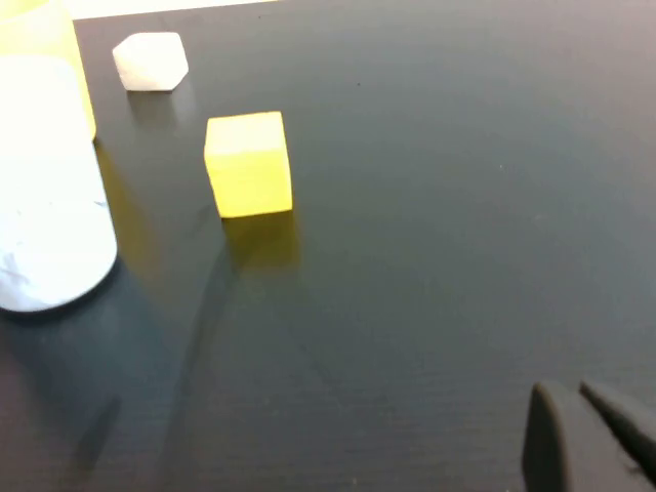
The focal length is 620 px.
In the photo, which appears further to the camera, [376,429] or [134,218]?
[134,218]

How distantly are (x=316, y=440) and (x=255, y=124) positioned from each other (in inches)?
5.42

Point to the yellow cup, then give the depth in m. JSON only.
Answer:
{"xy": [41, 42], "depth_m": 0.276}

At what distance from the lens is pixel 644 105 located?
301 millimetres

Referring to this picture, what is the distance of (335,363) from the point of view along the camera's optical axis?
20.5 centimetres

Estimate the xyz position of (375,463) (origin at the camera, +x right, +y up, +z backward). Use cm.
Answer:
(1.6, -6.0, -17.8)

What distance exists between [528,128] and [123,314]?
0.201 m

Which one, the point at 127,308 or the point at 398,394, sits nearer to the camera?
the point at 398,394

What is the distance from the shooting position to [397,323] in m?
0.215

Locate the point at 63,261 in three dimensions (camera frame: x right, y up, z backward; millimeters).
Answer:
(-93, -3, -225)

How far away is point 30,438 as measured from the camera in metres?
0.197

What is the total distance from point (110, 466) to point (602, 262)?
180 mm

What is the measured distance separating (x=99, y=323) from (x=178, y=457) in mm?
69

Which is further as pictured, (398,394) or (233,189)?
(233,189)

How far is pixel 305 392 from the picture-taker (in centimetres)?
19.8

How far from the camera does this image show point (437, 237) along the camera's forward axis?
0.246m

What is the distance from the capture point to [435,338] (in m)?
0.209

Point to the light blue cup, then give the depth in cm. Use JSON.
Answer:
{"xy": [46, 205], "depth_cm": 20.9}

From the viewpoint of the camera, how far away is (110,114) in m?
0.353
